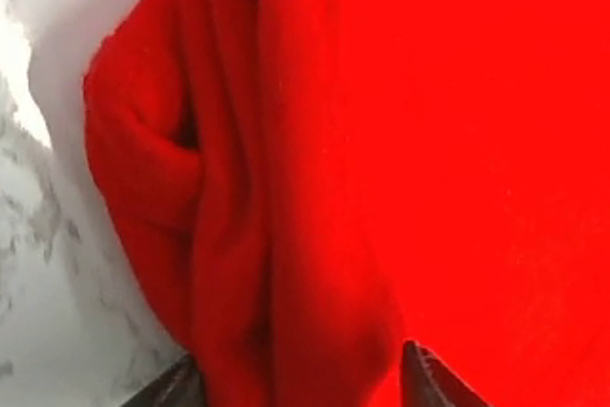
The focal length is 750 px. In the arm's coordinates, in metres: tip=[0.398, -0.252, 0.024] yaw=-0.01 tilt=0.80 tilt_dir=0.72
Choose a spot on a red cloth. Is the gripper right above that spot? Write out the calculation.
Red cloth: at (517, 122)
Going straight down, the gripper lands at: (298, 361)
Error right in the image ≈ 0.060 m
Error up in the image ≈ 0.041 m
Image right, in the arm's axes = (cos(yaw), sin(yaw)) = (cos(-0.01), sin(-0.01)) = (1.000, -0.010)
Image up, in the arm's axes = (-sin(yaw), cos(yaw)) = (0.010, 1.000)
Move = error right × image right + error up × image up = 0.060 × (1.000, -0.010) + 0.041 × (0.010, 1.000) = (0.060, 0.040) m
Goal = tip + move = (0.398, -0.252) + (0.060, 0.040) = (0.458, -0.212) m
Distance to move = √(0.060² + 0.040²) = 0.072 m
Lined up (within 0.02 m)? 0.072 ≥ 0.02, so no
